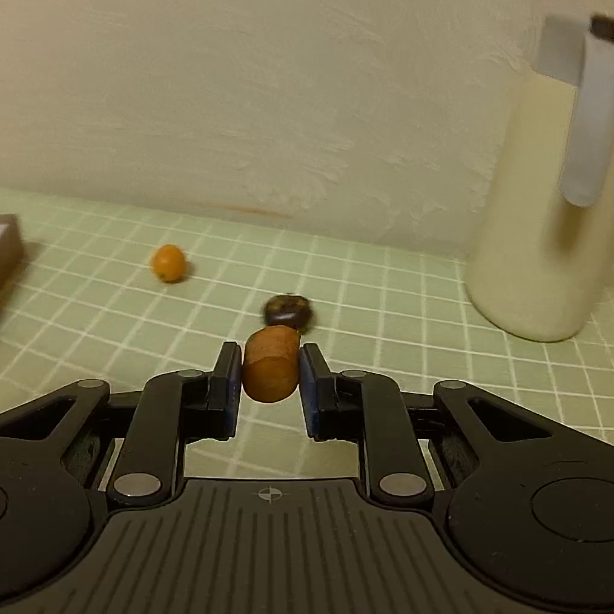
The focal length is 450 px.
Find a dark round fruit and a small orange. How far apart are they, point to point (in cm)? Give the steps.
Dark round fruit: pixel (286, 309), depth ≈ 34.7 cm
Small orange: pixel (168, 260), depth ≈ 39.4 cm
Gap across the image ≈ 10.9 cm
Depth gap = 39.4 - 34.7 = 4.7 cm
Distance = √(gap across the image² + depth gap²) = √(10.9² + 4.7²) = 11.9 cm
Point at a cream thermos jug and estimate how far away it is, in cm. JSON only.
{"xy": [565, 180], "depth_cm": 23.9}
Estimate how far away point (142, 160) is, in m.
0.523
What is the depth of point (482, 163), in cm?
42.2
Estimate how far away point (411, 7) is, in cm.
36.9
